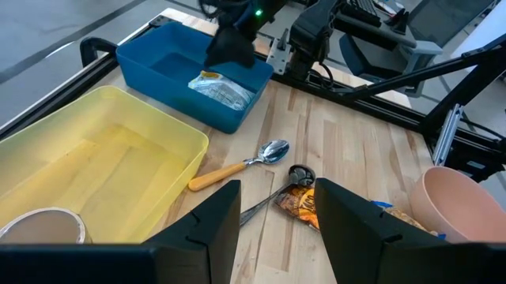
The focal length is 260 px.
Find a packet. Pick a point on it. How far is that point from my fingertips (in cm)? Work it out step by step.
Where the fingertips would meet: at (278, 189), depth ≈ 11.0 cm
Packet: at (222, 89), depth ≈ 46.7 cm
Forward = object depth - fingertip depth = 46.7 - 11.0 = 35.7 cm
Right of the fingertips ≈ -7.0 cm
Down from the fingertips ≈ -12.0 cm
Straight-line distance = √(forward² + right² + down²) = √(35.7² + (-7.0)² + (-12.0)²) = 38.3 cm
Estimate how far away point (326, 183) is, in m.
0.099
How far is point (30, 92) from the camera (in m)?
1.482
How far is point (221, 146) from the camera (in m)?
0.451
